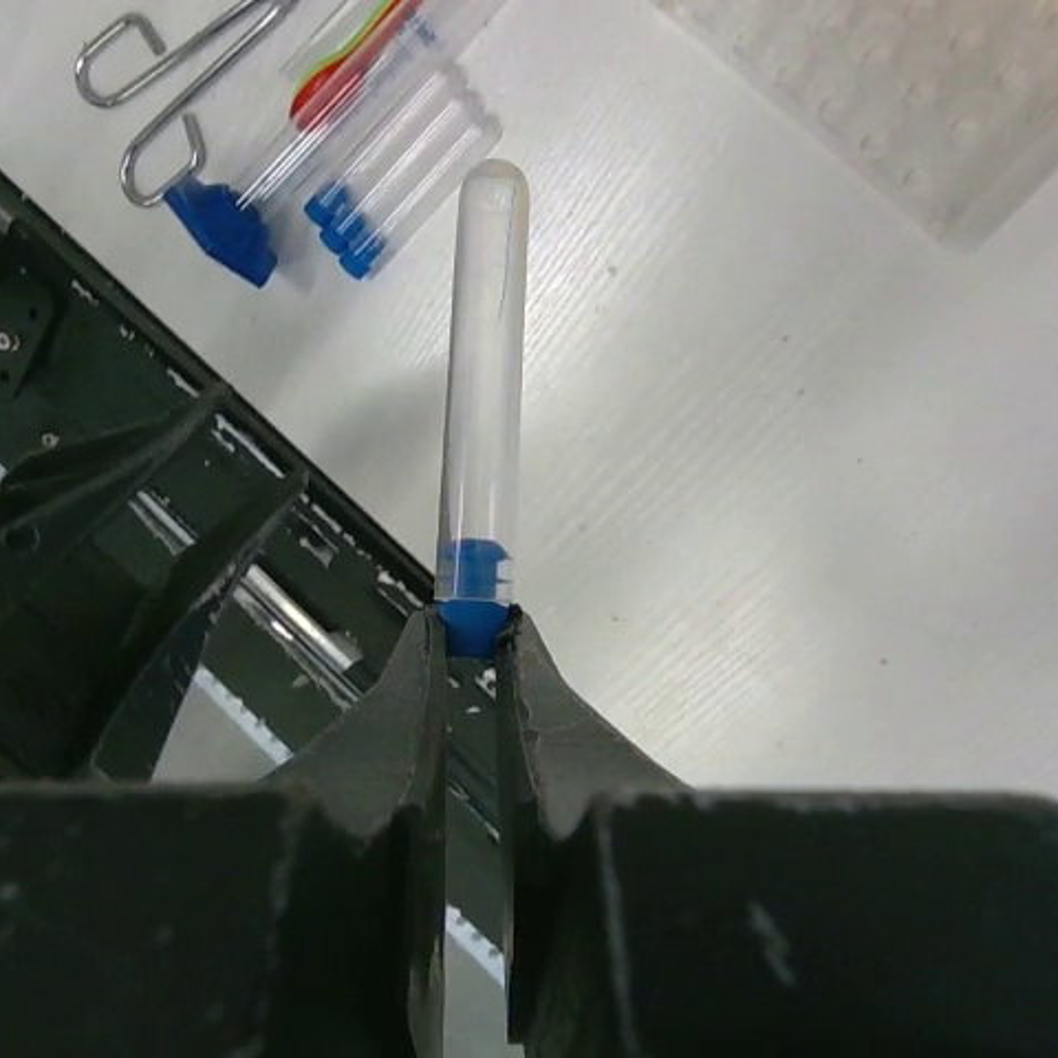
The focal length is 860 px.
Assuming the blue cap @ 234,236 and the blue-capped tube were identical in real size, which would cover fewer pixels, the blue cap @ 234,236 or the blue-capped tube?
The blue cap
With y measured upward from the image's bottom edge, which of the blue-capped tube or the blue cap @ 234,236 comes first when sorting by y descending?
The blue cap
After spinning the image half a turn, is the blue cap @ 234,236 on the left-hand side?
No
Would shoving the blue cap @ 234,236 leftward bring it closer to the middle of the picture?
No
Which of the blue cap @ 234,236 or the blue-capped tube survives longer if the picture is cropped downward from its top?
The blue-capped tube
